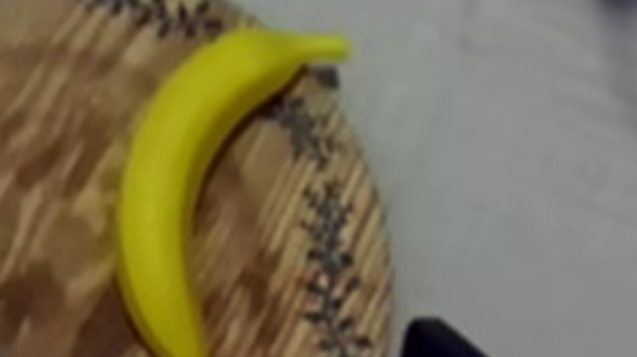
estimated depth of the point at (522,206) ... 38 cm.
the banana at (174,202) to the board at (327,290) straight line ... 7 cm.
Euclidean the point at (522,309)–the point at (90,248) ... 19 cm.
spatial distance the point at (20,217) to the point at (522,206) ... 23 cm.
